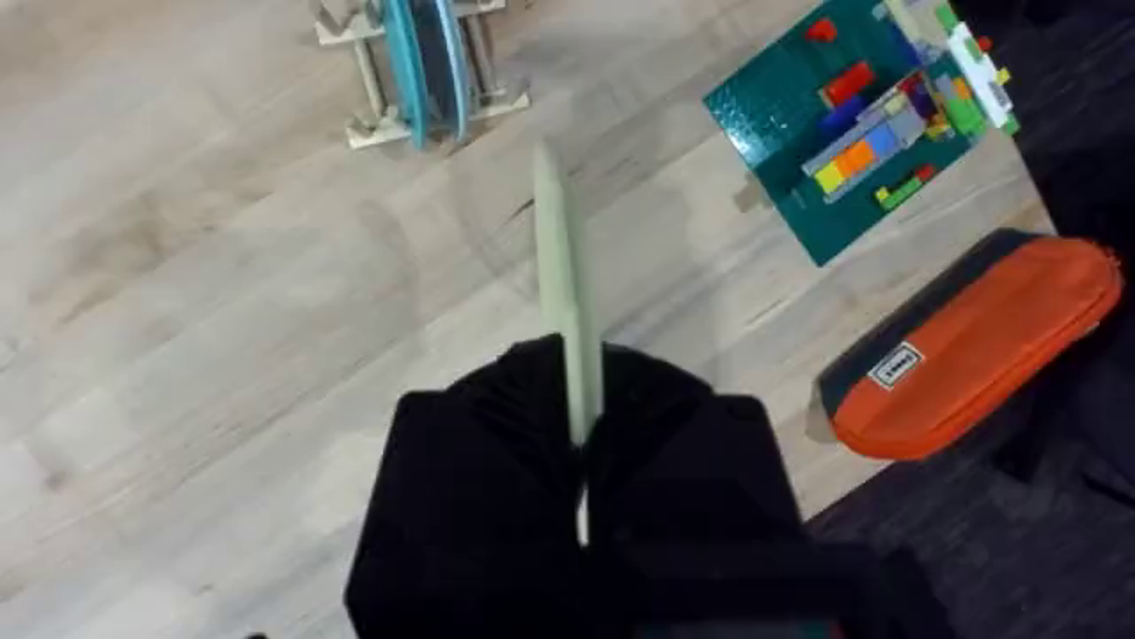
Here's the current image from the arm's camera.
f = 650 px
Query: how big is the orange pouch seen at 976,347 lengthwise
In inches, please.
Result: Around 9.1in long.
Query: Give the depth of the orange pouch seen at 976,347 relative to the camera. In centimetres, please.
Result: 45.4cm.
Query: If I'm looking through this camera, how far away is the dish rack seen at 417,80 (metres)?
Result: Approximately 0.347m.
